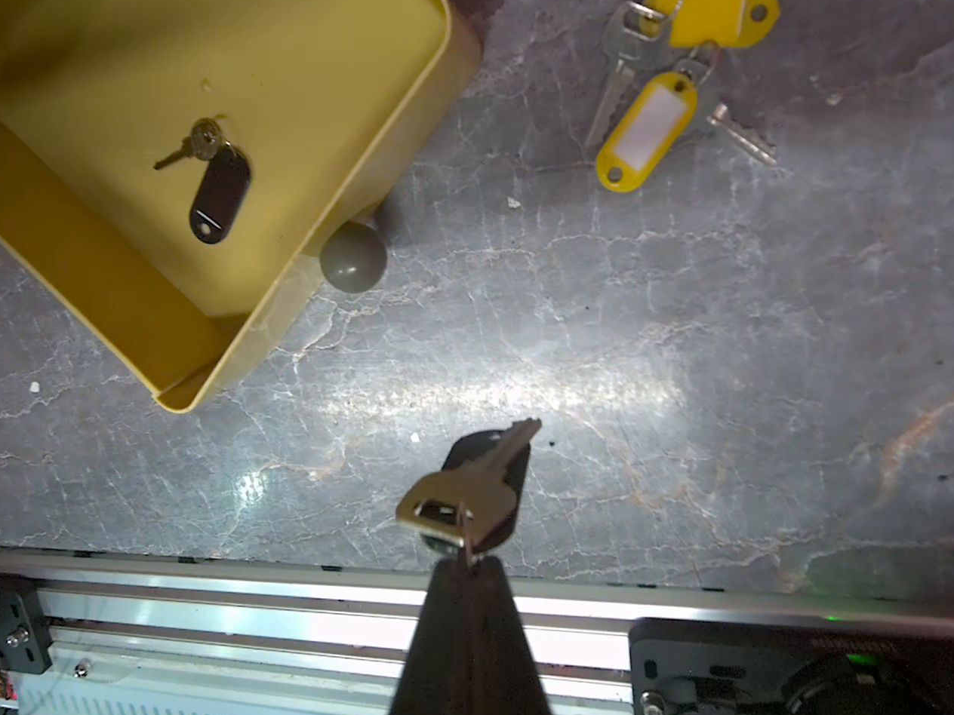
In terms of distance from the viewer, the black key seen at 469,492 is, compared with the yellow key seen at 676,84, closer.
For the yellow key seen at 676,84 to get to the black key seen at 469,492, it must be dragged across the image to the left.
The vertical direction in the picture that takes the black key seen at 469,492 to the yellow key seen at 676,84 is up.
